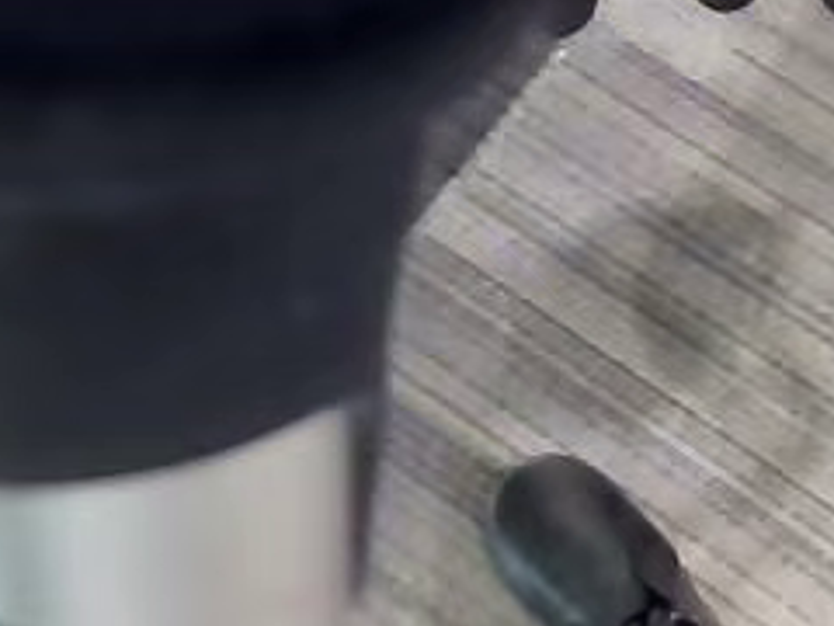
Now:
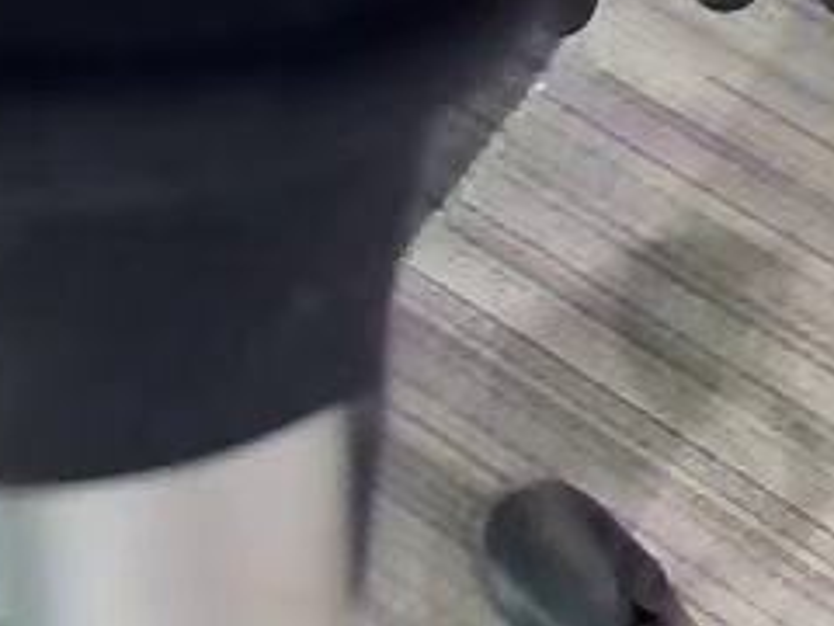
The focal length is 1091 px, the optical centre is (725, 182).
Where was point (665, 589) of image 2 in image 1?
[676, 570]
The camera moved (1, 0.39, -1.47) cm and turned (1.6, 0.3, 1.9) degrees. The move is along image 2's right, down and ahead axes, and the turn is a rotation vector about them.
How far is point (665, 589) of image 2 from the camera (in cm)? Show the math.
In image 1: (676, 570)
Lens distortion: small
Corrected for the turn = (676, 570) rotated by (-1.6, -0.3, -1.9) degrees = (683, 606)
Parallax in x = 683 - 665 = 18 px
Pixels from centre = 683 - 725 = -42 px
Depth = (focal length * move right - pixels from centre * move ahead) / parallax = (1091 * 1 - (-42) * (-1.47)) / 18 = (1091 - 61.74) / 18 = 1029.26 / 18 = 57.2 cm
